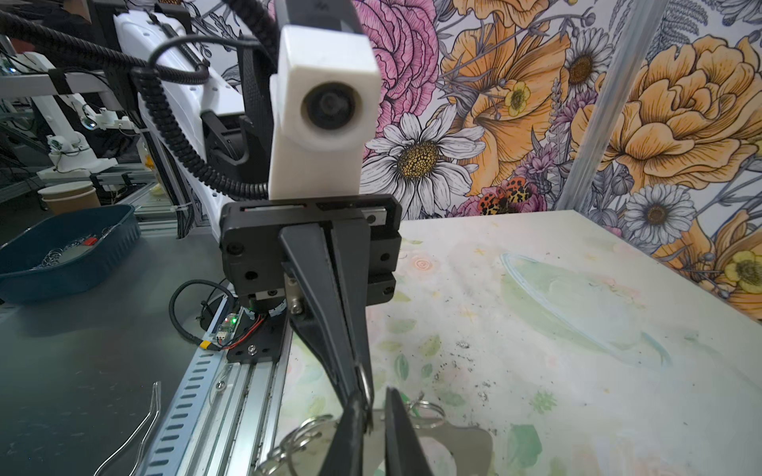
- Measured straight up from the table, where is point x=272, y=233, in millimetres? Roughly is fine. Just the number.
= 249
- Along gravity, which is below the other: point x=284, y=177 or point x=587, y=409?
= point x=587, y=409
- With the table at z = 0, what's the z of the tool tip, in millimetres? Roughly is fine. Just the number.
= 222
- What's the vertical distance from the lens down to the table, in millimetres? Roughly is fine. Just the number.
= 316
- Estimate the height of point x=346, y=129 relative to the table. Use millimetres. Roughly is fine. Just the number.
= 295
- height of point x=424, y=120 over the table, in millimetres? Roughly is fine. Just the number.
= 211
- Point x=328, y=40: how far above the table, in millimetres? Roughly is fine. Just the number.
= 322
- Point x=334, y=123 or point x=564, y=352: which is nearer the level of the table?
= point x=564, y=352
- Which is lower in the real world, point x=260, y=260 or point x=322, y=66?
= point x=260, y=260
